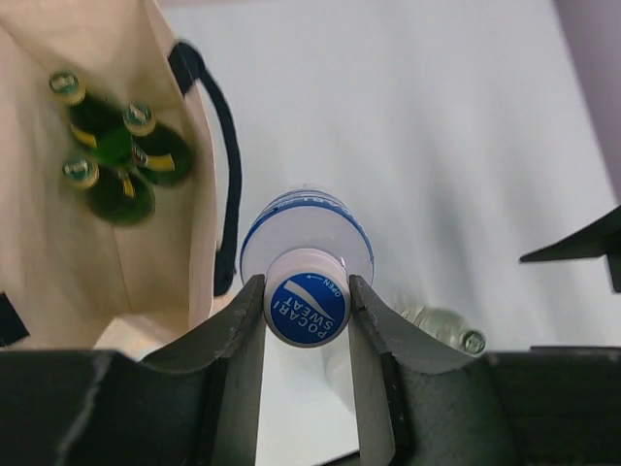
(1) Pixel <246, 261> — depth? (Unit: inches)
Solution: 6.6 inches
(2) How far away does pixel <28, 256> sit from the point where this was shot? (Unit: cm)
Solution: 31.8 centimetres
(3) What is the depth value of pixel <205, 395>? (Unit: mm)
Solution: 60 millimetres
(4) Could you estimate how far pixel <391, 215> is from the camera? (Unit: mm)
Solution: 596 millimetres
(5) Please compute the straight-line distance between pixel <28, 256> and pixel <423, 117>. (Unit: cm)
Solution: 56.7 centimetres
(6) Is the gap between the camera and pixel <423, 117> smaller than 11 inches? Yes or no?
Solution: no
